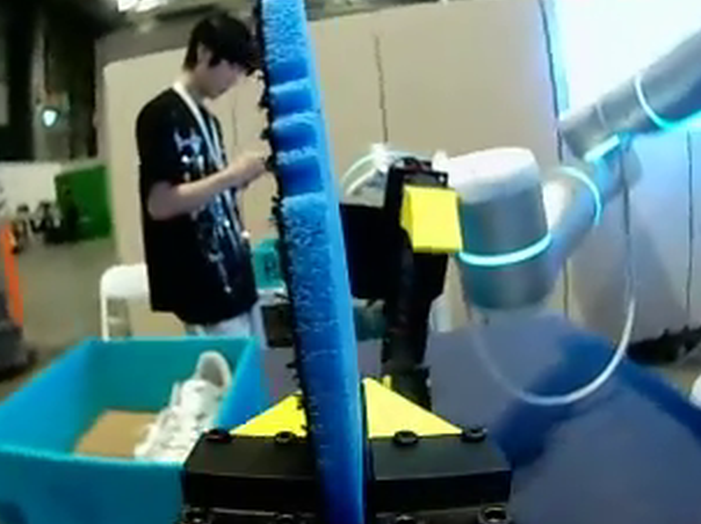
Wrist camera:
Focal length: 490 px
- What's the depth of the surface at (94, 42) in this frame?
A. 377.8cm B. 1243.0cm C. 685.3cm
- C
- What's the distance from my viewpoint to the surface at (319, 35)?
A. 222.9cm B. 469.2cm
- A
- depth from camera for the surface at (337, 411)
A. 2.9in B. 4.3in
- A
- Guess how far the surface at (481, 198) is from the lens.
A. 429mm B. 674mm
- A
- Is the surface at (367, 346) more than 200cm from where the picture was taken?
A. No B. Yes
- A
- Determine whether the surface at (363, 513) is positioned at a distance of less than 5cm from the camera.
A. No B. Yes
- A
